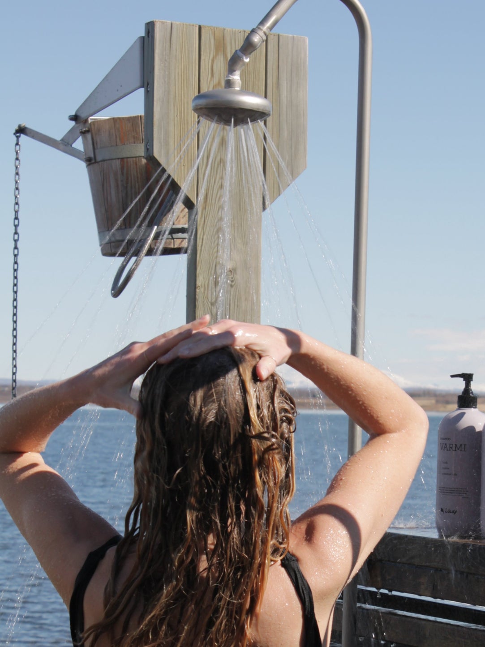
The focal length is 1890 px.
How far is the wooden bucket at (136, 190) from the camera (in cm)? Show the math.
Opposite edges: (124, 116), (148, 255)
Actual size: about 25.5 cm
Size in pixels = sqrt((148 - 124)^2 + (255 - 116)^2) = 141 px
Depth = focal length * actual size / size in pixels = 1890 * 25.5 / 141 = 341.8 cm
